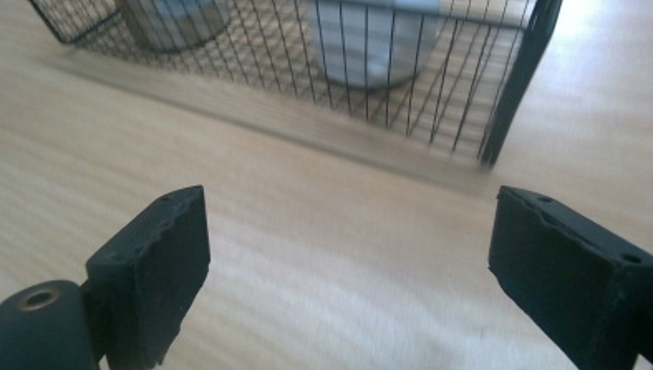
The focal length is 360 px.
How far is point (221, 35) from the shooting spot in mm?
308

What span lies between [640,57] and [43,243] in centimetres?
37.9

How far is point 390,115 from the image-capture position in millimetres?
228

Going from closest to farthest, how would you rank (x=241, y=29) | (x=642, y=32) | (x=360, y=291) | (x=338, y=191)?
(x=360, y=291) → (x=338, y=191) → (x=642, y=32) → (x=241, y=29)

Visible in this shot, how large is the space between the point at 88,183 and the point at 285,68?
0.153m

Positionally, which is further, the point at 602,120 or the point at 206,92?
the point at 206,92

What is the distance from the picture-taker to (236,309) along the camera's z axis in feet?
0.532

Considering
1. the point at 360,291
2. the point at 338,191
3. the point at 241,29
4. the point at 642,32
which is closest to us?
the point at 360,291

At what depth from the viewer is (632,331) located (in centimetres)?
6.4

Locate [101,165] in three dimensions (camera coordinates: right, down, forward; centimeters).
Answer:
(-14.4, -1.3, 22.7)

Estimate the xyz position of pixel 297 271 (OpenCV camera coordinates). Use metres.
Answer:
(-0.014, 0.041, 0.171)

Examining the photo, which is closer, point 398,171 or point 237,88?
point 398,171

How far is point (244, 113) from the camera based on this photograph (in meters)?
0.243

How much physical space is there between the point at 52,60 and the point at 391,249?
34.4 cm

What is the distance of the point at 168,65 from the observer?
0.290 metres

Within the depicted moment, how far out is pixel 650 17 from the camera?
0.261 metres

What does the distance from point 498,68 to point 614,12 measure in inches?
4.37

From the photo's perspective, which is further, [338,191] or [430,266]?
[338,191]

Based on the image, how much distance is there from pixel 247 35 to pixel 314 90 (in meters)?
0.089

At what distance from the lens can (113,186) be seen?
8.45 inches

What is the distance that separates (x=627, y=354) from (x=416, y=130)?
0.540 feet

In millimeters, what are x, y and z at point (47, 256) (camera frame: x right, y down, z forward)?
(-150, 38, 189)

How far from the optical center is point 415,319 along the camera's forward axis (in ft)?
0.501
